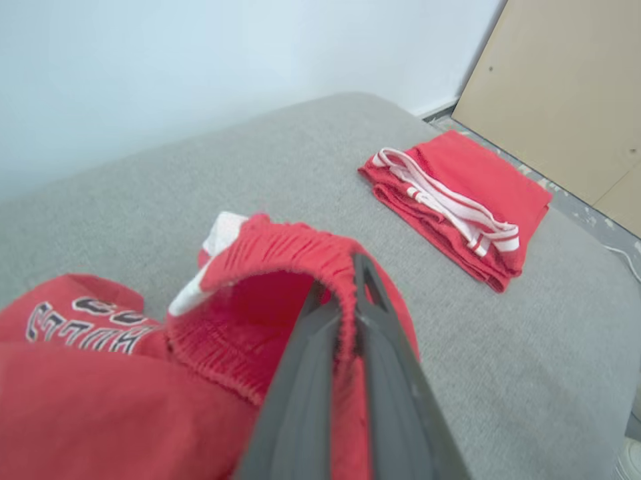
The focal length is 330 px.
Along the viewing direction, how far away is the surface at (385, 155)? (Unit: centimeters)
About 32 centimeters.
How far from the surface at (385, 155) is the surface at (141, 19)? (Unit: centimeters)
Around 33 centimeters.
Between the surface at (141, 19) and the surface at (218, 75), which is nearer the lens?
That would be the surface at (141, 19).
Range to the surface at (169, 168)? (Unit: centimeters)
Roughly 31 centimeters.
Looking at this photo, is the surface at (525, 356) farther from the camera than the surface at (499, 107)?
No.
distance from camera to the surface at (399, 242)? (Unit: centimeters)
Its depth is about 29 centimeters.
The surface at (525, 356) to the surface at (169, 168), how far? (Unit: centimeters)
Around 35 centimeters.
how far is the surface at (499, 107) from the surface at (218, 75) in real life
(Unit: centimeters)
Straight line: 91 centimeters.
